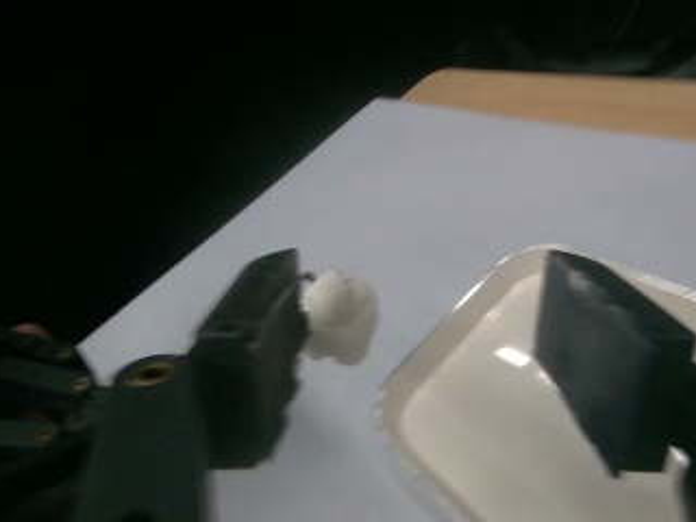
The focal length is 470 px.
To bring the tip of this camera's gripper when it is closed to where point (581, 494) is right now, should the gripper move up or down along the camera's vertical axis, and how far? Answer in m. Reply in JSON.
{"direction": "down", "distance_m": 0.094}

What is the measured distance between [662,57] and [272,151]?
46.39 inches

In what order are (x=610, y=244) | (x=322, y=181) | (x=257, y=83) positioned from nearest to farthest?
1. (x=610, y=244)
2. (x=322, y=181)
3. (x=257, y=83)

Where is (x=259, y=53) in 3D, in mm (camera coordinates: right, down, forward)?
(-186, -443, 1015)

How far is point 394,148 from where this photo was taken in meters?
0.47

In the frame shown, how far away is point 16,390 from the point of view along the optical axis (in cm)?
20.1

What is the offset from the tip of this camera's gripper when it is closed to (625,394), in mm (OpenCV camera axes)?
(27, 14, -43)

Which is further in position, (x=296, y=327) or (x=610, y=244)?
(x=610, y=244)

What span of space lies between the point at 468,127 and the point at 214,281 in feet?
0.91

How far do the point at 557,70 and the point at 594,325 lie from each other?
60.32 inches

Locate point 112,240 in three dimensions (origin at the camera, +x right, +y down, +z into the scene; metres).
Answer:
(-0.486, -0.043, 1.003)

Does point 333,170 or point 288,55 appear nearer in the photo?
point 333,170

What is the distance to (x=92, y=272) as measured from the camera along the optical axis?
101.0 centimetres

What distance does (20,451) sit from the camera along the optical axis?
0.592 feet

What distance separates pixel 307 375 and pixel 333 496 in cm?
8.5

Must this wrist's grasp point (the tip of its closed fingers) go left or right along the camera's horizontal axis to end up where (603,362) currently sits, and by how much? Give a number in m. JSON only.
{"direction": "right", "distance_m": 0.027}

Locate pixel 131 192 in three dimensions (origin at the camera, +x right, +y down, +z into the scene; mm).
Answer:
(-440, -140, 988)

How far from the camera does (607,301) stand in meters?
0.07

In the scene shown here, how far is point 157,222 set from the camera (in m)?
1.03

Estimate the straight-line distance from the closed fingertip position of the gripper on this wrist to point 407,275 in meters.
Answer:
0.23

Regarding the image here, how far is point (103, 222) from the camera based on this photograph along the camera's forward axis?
3.236ft

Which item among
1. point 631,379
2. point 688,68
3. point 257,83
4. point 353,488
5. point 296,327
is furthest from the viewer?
point 688,68

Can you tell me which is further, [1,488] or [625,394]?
[1,488]

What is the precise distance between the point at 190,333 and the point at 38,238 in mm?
721

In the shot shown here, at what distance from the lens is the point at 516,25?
4.300ft

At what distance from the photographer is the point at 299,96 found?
42.51 inches

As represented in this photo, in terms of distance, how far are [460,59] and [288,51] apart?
55.7 centimetres
